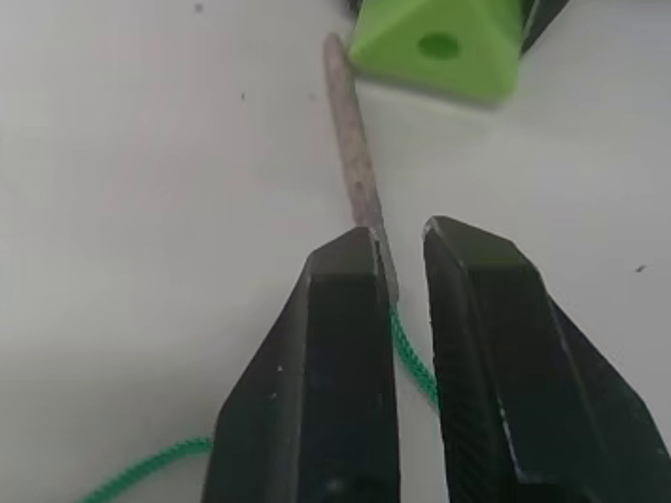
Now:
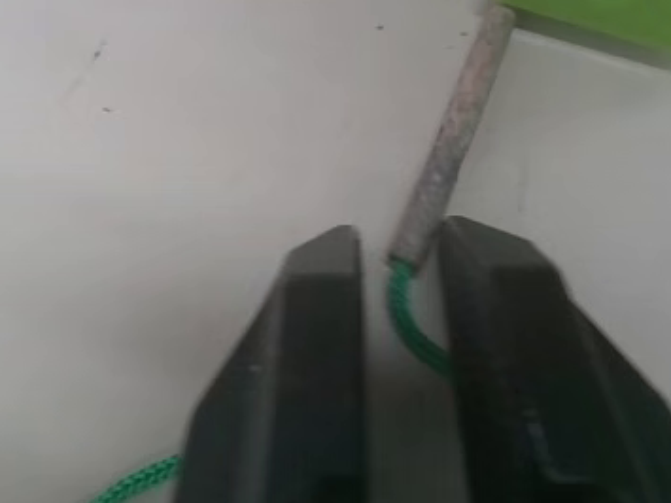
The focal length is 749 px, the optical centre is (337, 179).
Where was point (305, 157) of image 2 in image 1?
[196, 219]
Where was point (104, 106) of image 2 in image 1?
[6, 192]
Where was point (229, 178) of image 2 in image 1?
[130, 245]
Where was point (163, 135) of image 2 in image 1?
[65, 212]
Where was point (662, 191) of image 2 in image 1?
[494, 214]
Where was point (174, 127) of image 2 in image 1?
[74, 204]
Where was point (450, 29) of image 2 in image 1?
[309, 93]
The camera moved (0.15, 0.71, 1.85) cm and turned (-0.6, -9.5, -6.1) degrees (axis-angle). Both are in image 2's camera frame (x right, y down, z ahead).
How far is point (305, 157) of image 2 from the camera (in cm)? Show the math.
Same point in image 1: (196, 219)
Lens distortion: small
Without the rotation = (196, 219) rotated by (0.6, 9.5, 6.1) degrees = (319, 202)
Parallax in y = 202 − 157 = 45 px
Pixels from centre = 202 − 179 = 23 px
Depth = (focal length × move down − pixels from centre × move ahead) / parallax = (749 × 0.71 − 23 × 1.85) / 45 = (531.79 − 42.55) / 45 = 489.24 / 45 = 10.9 cm
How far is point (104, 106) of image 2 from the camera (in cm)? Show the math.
Same point in image 1: (6, 192)
Lens distortion: small
Without the rotation = (6, 192) rotated by (0.6, 9.5, 6.1) degrees = (146, 157)
Parallax in y = 157 − 106 = 51 px
Pixels from centre = 157 − 179 = -22 px
Depth = (focal length × move down − pixels from centre × move ahead) / parallax = (749 × 0.71 − (-22) × 1.85) / 51 = (531.79 − (-40.7)) / 51 = 572.49 / 51 = 11.2 cm
